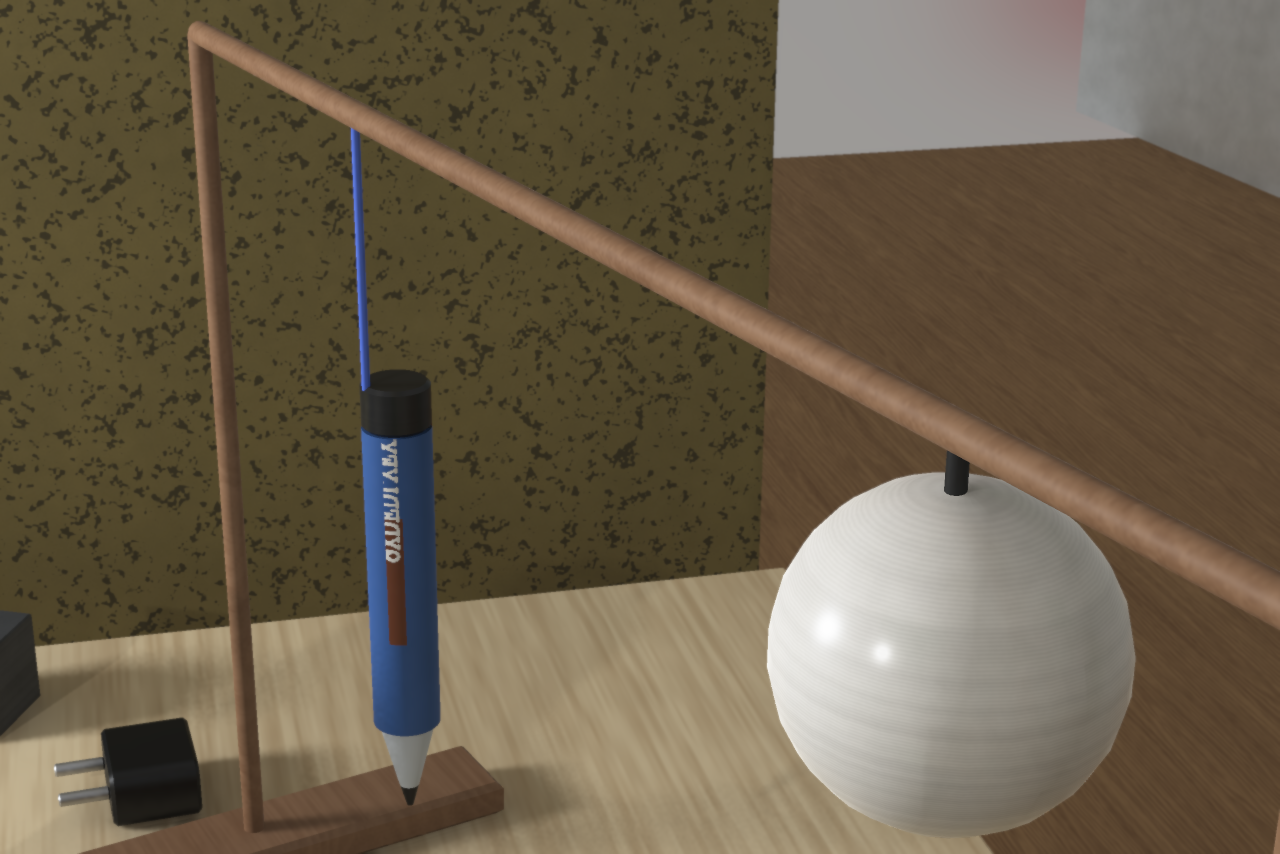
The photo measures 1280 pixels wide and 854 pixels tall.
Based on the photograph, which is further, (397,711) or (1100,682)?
(397,711)

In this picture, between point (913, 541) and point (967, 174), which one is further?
point (967, 174)

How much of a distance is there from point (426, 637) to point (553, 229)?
0.163 meters

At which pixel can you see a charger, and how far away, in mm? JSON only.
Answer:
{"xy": [142, 772], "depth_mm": 669}

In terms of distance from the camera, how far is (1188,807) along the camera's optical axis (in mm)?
2430

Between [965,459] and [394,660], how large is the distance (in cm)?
25.7

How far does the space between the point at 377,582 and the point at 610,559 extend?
0.400 meters

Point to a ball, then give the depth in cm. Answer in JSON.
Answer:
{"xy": [950, 656], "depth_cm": 28.8}

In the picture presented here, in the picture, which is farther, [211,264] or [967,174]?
[967,174]

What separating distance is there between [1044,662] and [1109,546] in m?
2.876

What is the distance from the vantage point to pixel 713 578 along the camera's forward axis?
2.782 feet

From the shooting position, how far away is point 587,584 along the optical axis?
91.5 cm

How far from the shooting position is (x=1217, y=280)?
4.286 meters

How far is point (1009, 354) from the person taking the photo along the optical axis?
3.860 m

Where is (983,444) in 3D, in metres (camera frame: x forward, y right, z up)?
(0.292, 0.048, -0.002)

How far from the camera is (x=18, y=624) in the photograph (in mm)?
732

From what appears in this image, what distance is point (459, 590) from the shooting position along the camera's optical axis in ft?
2.953

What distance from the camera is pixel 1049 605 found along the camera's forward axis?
11.49 inches

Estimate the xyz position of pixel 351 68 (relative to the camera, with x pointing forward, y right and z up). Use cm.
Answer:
(80.5, -11.2, 13.9)
